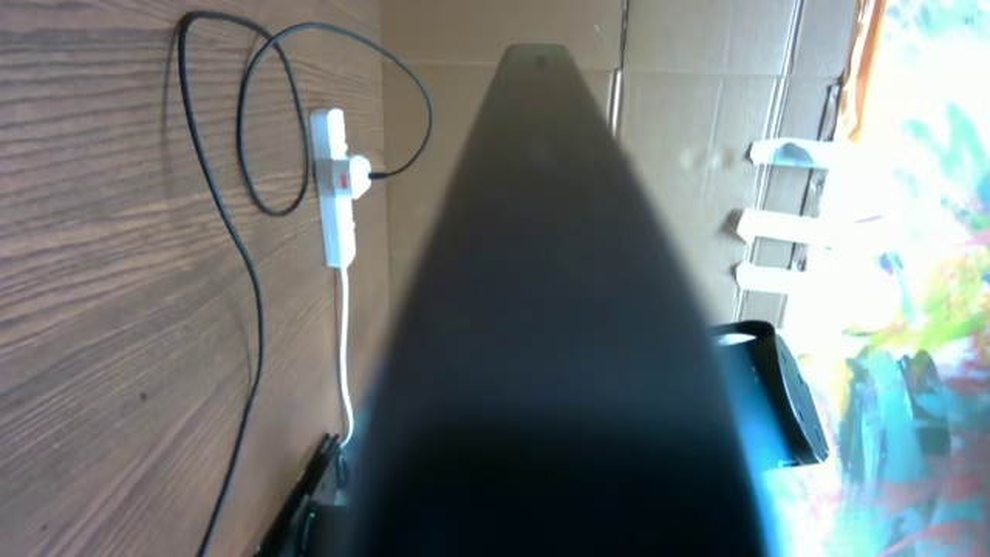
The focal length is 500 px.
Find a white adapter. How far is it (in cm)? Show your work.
Location: (342, 170)
Edges: (335, 108), (353, 259)
Apparent size = sqrt((353 - 335)^2 + (259 - 108)^2) = 152 px
True size: about 20.6 cm
Depth = focal length * true size / apparent size = 500 * 20.6 / 152 = 67.8 cm
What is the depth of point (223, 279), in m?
0.437
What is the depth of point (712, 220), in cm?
102.1
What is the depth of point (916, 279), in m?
1.049
